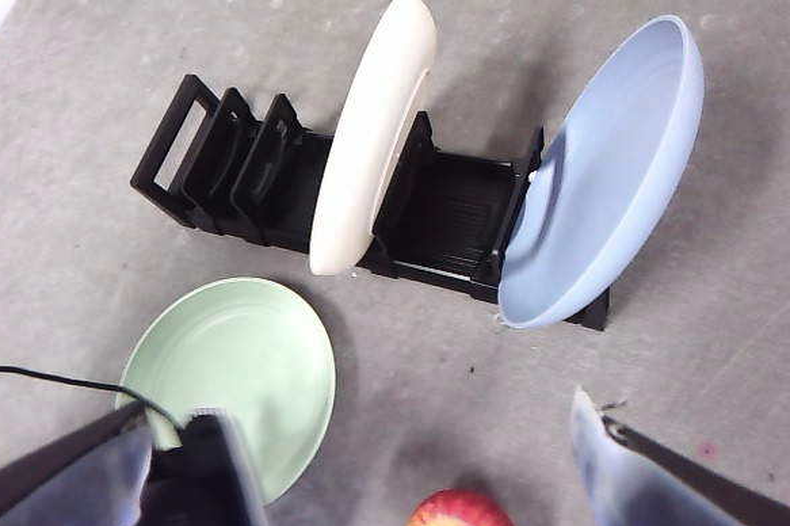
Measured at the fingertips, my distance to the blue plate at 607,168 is 33.0 centimetres.
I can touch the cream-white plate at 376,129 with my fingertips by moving 0.6 centimetres right, 3.9 centimetres up and 23.9 centimetres forward.
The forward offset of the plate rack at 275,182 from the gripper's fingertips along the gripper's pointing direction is 44.0 centimetres.
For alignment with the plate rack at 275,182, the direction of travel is left.
